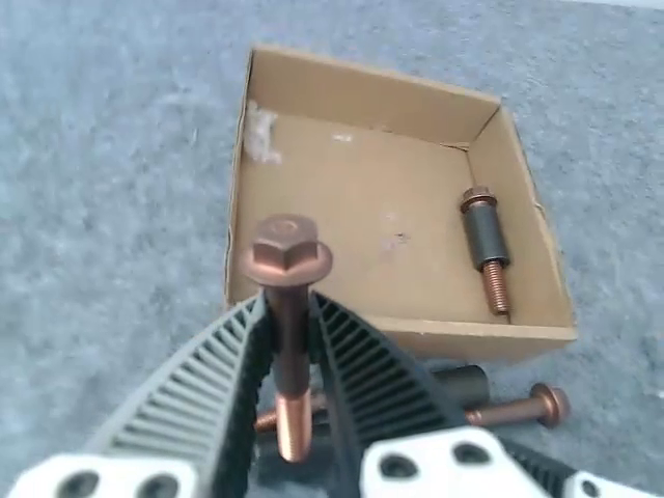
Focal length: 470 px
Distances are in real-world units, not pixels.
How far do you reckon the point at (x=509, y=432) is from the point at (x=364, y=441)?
About 165 millimeters
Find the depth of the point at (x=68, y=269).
About 205 millimeters
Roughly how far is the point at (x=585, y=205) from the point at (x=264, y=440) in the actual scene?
About 261 millimeters
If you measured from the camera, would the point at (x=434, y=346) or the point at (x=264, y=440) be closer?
The point at (x=264, y=440)
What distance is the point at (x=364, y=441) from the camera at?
About 80 millimeters
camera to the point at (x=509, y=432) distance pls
About 217 millimeters
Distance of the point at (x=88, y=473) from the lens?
About 72 millimeters
